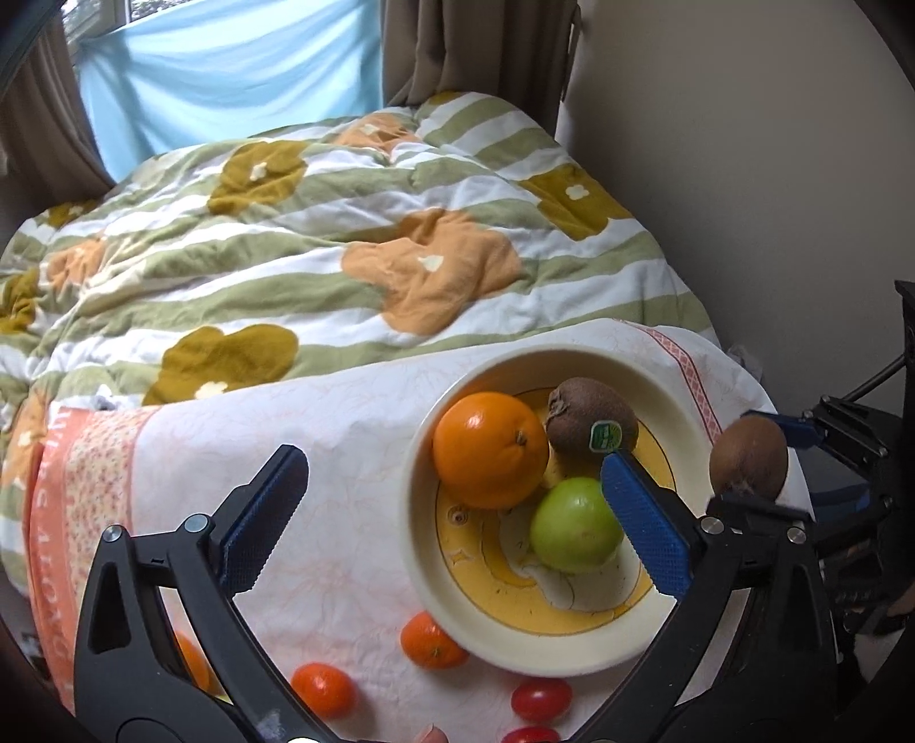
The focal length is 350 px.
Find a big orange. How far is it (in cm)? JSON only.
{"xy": [490, 447], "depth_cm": 15.6}
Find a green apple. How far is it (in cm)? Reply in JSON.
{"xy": [576, 532], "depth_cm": 14.1}
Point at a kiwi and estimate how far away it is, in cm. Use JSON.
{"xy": [583, 400], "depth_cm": 18.4}
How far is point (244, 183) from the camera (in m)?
0.605
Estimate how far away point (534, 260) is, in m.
0.564
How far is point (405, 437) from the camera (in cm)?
21.2
